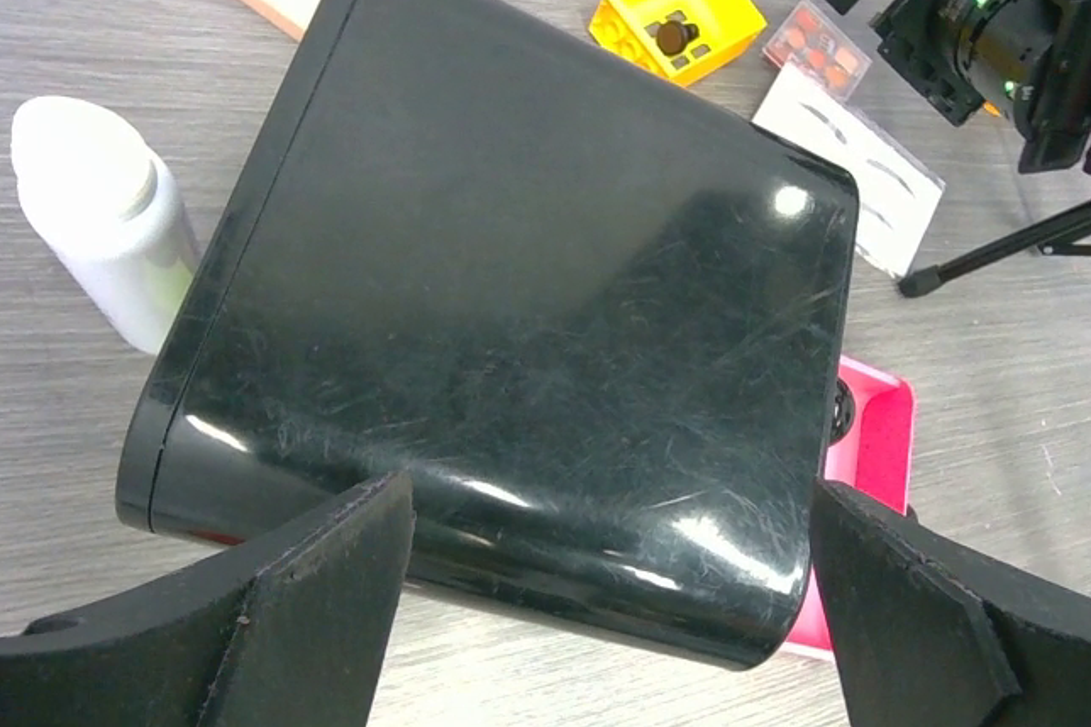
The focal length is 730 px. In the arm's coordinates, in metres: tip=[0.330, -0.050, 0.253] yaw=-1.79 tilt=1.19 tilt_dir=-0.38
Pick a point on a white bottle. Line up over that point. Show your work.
White bottle: pixel (99, 192)
Going straight down, the gripper lands at: (542, 517)
Gap right in the image ~ -0.128 m
Gap up in the image ~ 0.097 m
Image right, in the arm's axes = (cos(yaw), sin(yaw)) = (cos(-1.79), sin(-1.79)) = (-0.217, -0.976)
Image up, in the arm's axes = (-sin(yaw), cos(yaw)) = (0.976, -0.217)
Move = gap right * image right + gap up * image up = -0.128 * (-0.217, -0.976) + 0.097 * (0.976, -0.217) = (0.122, 0.104) m
Target = tip + move = (0.330, -0.050) + (0.122, 0.104) = (0.452, 0.054) m
Length of the move = sqrt(0.122**2 + 0.104**2) = 0.160 m
Lined up to begin with (within 0.02 m)? 0.160 >= 0.02, so no
